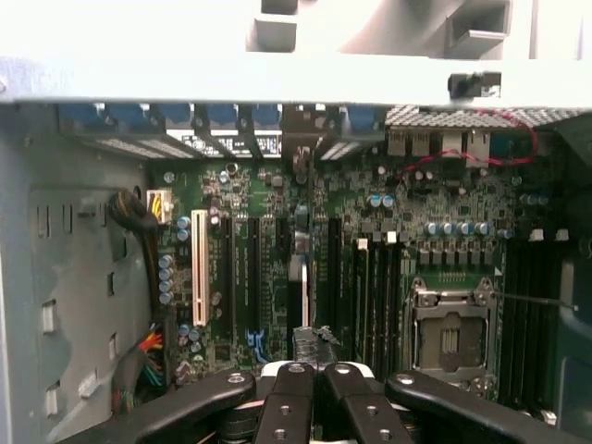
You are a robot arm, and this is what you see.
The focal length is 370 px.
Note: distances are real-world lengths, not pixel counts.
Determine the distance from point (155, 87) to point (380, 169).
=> Approx. 18.1 centimeters.
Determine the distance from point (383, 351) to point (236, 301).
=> Approx. 12.3 centimeters.
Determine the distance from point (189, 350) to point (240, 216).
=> Approx. 11.2 centimeters.
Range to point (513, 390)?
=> Approx. 29.7 centimeters.
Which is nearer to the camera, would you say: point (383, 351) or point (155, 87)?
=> Point (155, 87).
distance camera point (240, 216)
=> Approx. 28.0 centimeters.
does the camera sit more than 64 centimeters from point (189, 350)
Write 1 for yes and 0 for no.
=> 0
